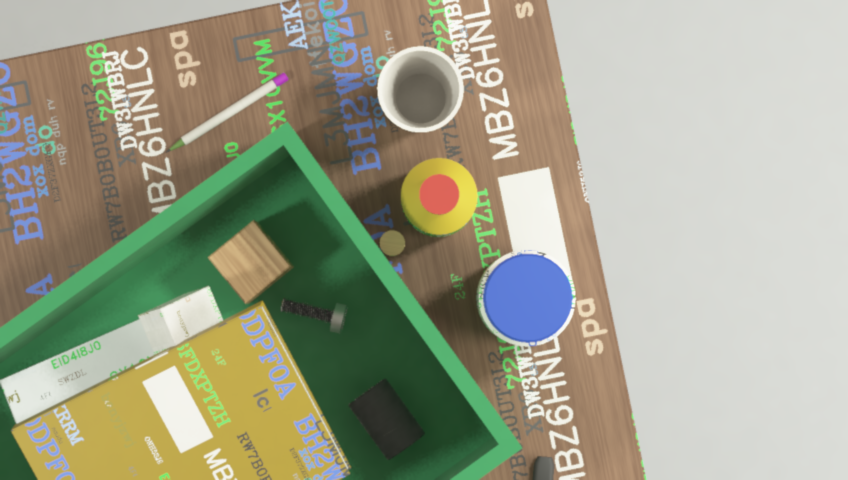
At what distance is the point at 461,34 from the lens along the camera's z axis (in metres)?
1.99

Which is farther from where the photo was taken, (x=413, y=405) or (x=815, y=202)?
(x=815, y=202)

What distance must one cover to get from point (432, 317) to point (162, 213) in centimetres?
24.7

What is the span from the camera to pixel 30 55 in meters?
1.99

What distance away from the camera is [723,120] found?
284.0cm

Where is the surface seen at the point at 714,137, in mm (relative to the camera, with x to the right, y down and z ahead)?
(329, -116, 2839)

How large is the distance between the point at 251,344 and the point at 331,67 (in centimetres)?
25.9

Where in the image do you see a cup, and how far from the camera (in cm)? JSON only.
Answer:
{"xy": [420, 89], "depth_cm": 198.7}

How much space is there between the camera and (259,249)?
193.9 centimetres

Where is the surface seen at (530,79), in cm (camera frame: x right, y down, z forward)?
(8.5, -12.8, 199.1)

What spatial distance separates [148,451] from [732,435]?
1.11 meters

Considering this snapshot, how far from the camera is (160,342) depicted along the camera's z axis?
1885mm

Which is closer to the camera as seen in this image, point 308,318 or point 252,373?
point 252,373

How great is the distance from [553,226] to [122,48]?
1.216 ft

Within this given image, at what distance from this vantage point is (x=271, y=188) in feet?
6.52

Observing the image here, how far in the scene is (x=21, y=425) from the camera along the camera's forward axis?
187.2 cm

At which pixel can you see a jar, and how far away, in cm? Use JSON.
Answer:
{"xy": [526, 298], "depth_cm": 187.5}

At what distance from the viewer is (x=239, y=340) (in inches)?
73.09
